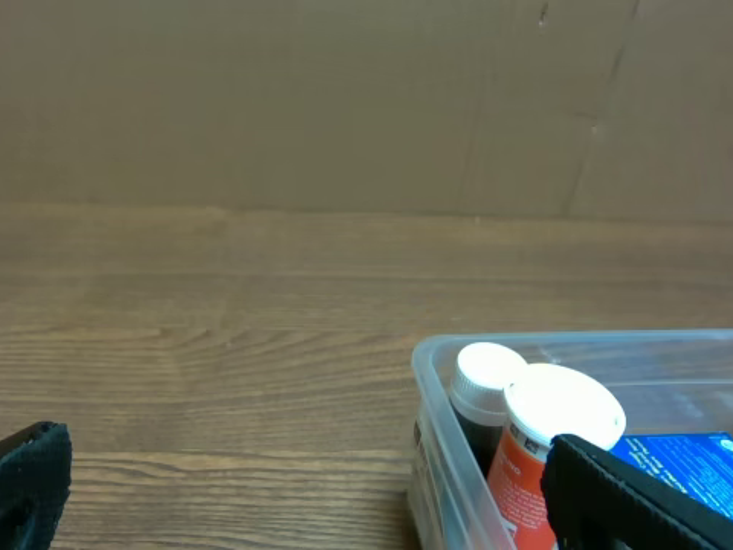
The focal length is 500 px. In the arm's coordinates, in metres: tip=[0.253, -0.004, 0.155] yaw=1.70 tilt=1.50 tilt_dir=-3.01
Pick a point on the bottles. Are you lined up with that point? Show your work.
Bottles: at (561, 413)
Spot straight below the gripper: below the image
Offset right in the image ≈ 0.078 m
Offset up in the image ≈ 0.041 m
Image right, in the arm's axes = (cos(yaw), sin(yaw)) = (cos(1.70), sin(1.70)) = (-0.129, 0.992)
Image up, in the arm's axes = (-sin(yaw), cos(yaw)) = (-0.992, -0.129)
Move = offset right × image right + offset up × image up = 0.078 × (-0.129, 0.992) + 0.041 × (-0.992, -0.129) = (-0.051, 0.072) m
New position = tip + move = (0.253, -0.004) + (-0.051, 0.072) = (0.202, 0.068) m
Length of the move = √((-0.051)² + 0.072²) = 0.088 m
Lined up (within 0.02 m)? 0.088 ≥ 0.02, so no
